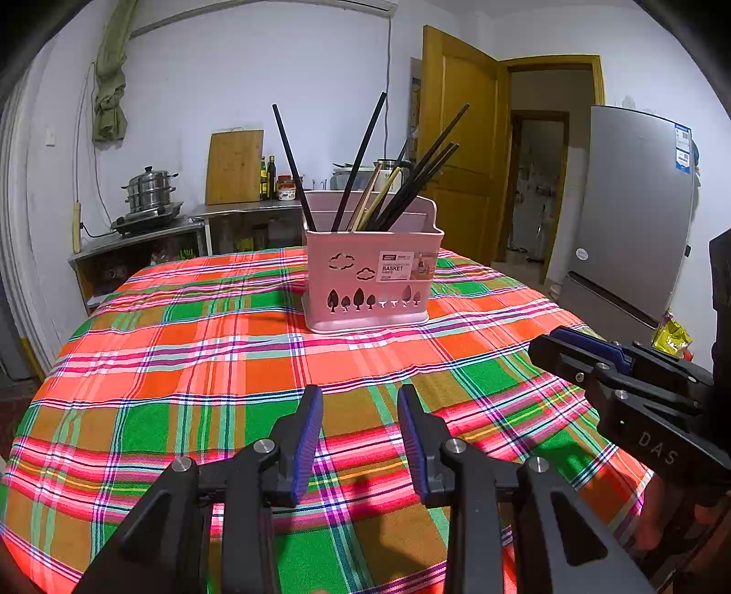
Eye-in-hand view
**In this picture, how far from the camera is the glossy pink basket at <370, 278>?**
Around 288 mm.

**how far away is the spot at <418, 272> from the camera in this shot**
Around 300 mm.

**what depth is the spot at <564, 144> at**
Around 1885 mm.

**Distance between the spot at <564, 144> and the glossy pink basket at <370, 278> please**
Around 3147 mm.

**Camera distance of the spot at <373, 409>?**
Around 209 mm.

**Need the closer of the spot at <560, 161> and the spot at <172, 156> to the camera.**
The spot at <172, 156>.

**Can you tell how far the spot at <560, 220> is from the camera?**
Around 2278 mm.

